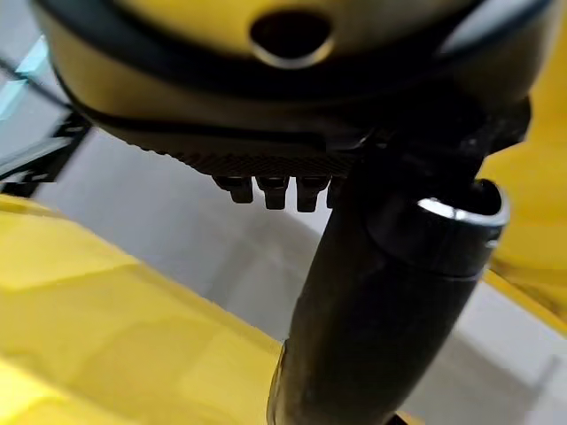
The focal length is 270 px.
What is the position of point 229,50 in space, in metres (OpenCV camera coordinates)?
(-0.013, -0.032, 0.050)

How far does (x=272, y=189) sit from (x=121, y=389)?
13.0cm

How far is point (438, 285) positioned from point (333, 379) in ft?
0.125

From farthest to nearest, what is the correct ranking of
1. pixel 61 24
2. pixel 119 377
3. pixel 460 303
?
pixel 119 377, pixel 460 303, pixel 61 24

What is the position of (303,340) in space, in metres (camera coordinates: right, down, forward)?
(0.002, 0.036, 0.085)

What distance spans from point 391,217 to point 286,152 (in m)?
0.031

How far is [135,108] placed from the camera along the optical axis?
2.32 inches

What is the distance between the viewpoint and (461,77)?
0.051 metres

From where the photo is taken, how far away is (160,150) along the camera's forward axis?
7.1 cm

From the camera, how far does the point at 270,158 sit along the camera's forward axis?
2.96 inches

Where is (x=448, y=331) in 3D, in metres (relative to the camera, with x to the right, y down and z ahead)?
(0.039, 0.027, 0.070)

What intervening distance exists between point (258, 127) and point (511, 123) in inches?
2.31

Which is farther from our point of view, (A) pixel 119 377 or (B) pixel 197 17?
(A) pixel 119 377

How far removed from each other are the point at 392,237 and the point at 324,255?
2.0 cm

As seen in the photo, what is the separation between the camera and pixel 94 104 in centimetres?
6.0

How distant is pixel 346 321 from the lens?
2.83 inches

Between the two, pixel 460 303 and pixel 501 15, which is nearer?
pixel 501 15

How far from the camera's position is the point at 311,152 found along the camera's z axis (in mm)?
68

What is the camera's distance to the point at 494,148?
0.212 feet

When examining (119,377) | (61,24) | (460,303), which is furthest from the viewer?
(119,377)

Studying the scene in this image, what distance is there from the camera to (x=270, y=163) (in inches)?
3.14

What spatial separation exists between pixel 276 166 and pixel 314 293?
0.040 meters
